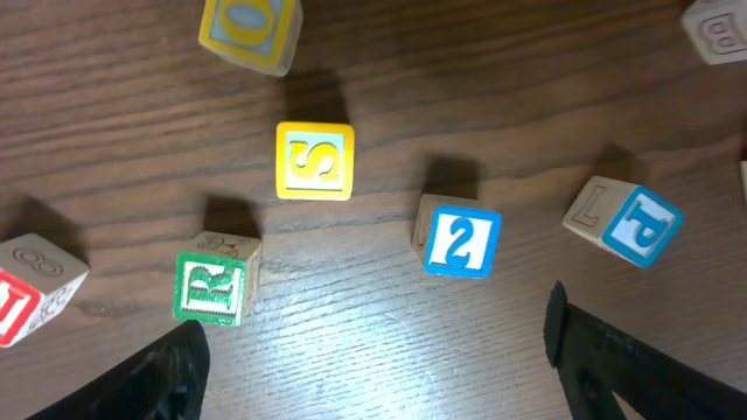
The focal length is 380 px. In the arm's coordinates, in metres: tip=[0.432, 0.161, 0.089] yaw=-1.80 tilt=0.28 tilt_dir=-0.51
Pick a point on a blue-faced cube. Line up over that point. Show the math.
Blue-faced cube: at (458, 228)
Going straight down, the gripper lands at: (354, 248)
Gap right in the image ≈ 0.041 m
Gap up in the image ≈ 0.017 m
Image right, in the arm's axes = (cos(yaw), sin(yaw)) = (cos(-1.80), sin(-1.80)) = (-0.227, -0.974)
Image up, in the arm's axes = (-sin(yaw), cos(yaw)) = (0.974, -0.227)
Move = gap right · image right + gap up · image up = 0.041 · (-0.227, -0.974) + 0.017 · (0.974, -0.227) = (0.007, -0.044) m
Target = tip + move = (0.432, 0.161) + (0.007, -0.044) = (0.439, 0.117) m
Length of the move = √(0.007² + (-0.044)²) = 0.045 m
Lined up already (within 0.02 m)? 0.045 ≥ 0.02, so no
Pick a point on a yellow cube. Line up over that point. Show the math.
Yellow cube: at (250, 28)
Going straight down, the gripper lands at: (354, 248)
Gap right in the image ≈ -0.040 m
Gap up in the image ≈ 0.091 m
Image right, in the arm's axes = (cos(yaw), sin(yaw)) = (cos(-1.80), sin(-1.80)) = (-0.227, -0.974)
Image up, in the arm's axes = (-sin(yaw), cos(yaw)) = (0.974, -0.227)
Move = gap right · image right + gap up · image up = -0.040 · (-0.227, -0.974) + 0.091 · (0.974, -0.227) = (0.098, 0.018) m
Target = tip + move = (0.432, 0.161) + (0.098, 0.018) = (0.530, 0.179) m
Length of the move = √(0.098² + 0.018²) = 0.100 m
Lined up already (within 0.02 m)? 0.100 ≥ 0.02, so no
